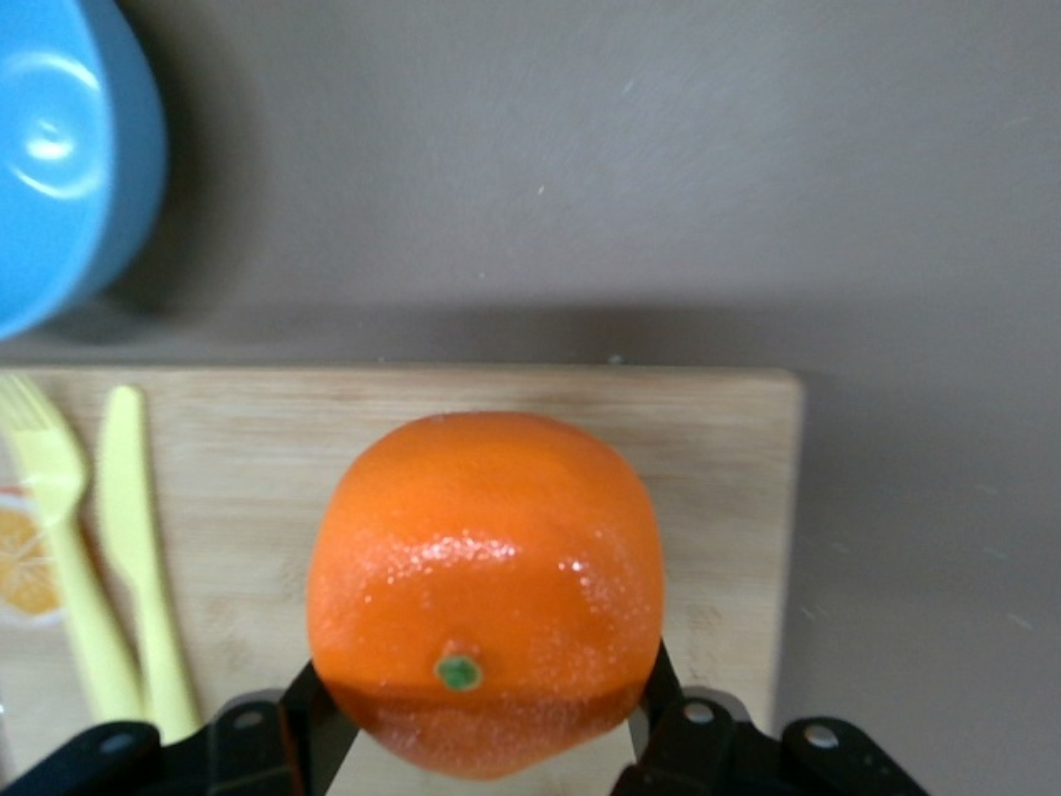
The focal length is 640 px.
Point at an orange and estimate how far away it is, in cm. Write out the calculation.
Position in the image: (484, 606)
Edge pixels: (309, 595), (662, 595)
Size in the image = 662 - 309 = 353 px
Actual size ≈ 7.0 cm
Distance = focal length * actual size / size in the image = 640 * 7.0 / 353 = 12.7 cm
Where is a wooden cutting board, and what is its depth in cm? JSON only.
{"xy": [256, 446], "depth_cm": 23.1}
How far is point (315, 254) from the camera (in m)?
0.225
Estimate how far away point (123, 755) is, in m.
0.100
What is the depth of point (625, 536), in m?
0.125
